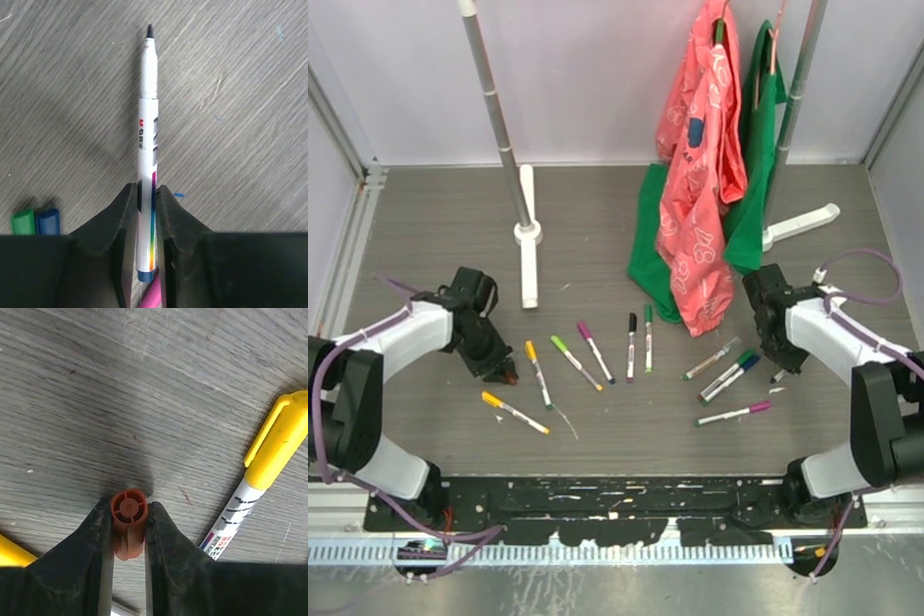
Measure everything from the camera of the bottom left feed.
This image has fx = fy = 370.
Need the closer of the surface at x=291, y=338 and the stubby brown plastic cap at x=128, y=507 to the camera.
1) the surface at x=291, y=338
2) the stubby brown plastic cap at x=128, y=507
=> 1
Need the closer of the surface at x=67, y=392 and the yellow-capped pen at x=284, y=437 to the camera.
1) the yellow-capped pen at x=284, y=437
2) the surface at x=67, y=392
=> 2
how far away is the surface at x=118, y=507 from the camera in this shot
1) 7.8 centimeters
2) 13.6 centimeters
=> 2
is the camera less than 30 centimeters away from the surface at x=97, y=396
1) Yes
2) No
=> 1
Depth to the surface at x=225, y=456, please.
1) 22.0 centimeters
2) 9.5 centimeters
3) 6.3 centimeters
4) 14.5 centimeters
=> 4
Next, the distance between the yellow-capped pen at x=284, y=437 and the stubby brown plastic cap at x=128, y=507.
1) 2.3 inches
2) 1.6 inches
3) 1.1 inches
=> 1
